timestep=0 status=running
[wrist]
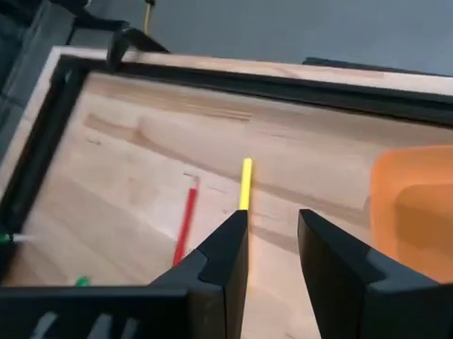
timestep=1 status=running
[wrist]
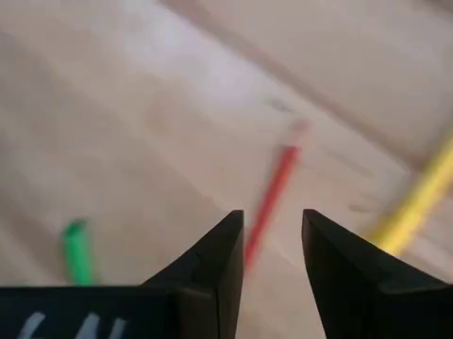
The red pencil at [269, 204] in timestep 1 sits 7.4 inches from the camera.
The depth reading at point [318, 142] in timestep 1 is 6.6 inches.
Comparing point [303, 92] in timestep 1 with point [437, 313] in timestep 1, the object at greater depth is point [303, 92] in timestep 1.
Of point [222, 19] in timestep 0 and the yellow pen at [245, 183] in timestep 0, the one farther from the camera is point [222, 19] in timestep 0.
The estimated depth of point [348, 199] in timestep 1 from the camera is 6.5 inches.
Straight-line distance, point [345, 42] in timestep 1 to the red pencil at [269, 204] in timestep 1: 4.0 inches.
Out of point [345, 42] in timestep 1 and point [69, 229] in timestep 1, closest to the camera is point [345, 42] in timestep 1.
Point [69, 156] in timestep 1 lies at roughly 10.5 inches from the camera.
